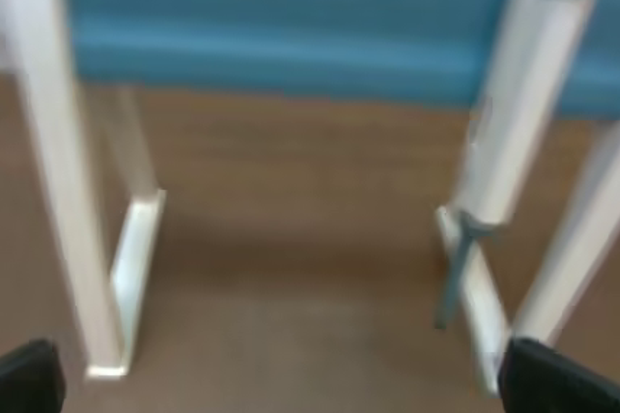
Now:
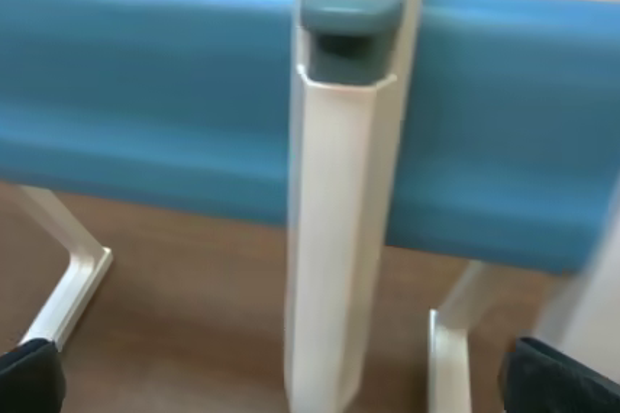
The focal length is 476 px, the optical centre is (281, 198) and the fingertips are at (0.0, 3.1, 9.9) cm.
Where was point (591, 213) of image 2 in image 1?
out of view
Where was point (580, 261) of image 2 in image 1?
out of view
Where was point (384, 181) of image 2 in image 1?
[571, 53]
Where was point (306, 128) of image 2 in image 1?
[549, 16]
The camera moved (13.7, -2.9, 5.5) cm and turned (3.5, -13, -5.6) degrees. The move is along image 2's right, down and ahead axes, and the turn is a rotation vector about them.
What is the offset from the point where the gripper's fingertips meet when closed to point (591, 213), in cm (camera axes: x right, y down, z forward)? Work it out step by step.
In image 1: out of view, so can't triangulate
Depth by eye ≈ 12.7 cm
Right of the camera = (x - centre x) · depth / focal length = (591 - 281) · 12.7 / 476 = 8.3 cm
Down from the camera = (y - centre y) · depth / focal length = (213 - 198) · 12.7 / 476 = 0.4 cm
Offset = (right, down, depth) - fingertips = (8.3, 0.4, 12.7) - (0.0, 3.1, 9.9) = (8.3, -2.7, 2.8) cm
Is that point where the fingertips would close? no
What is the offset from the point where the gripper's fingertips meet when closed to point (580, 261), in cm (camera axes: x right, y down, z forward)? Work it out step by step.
In image 1: out of view, so can't triangulate
Depth by eye ≈ 13.3 cm
Right of the camera = (x - centre x) · depth / focal length = (580 - 281) · 13.3 / 476 = 8.4 cm
Down from the camera = (y - centre y) · depth / focal length = (261 - 198) · 13.3 / 476 = 1.8 cm
Offset = (right, down, depth) - fingertips = (8.4, 1.8, 13.3) - (0.0, 3.1, 9.9) = (8.4, -1.3, 3.4) cm
Is that point where the fingertips would close? no
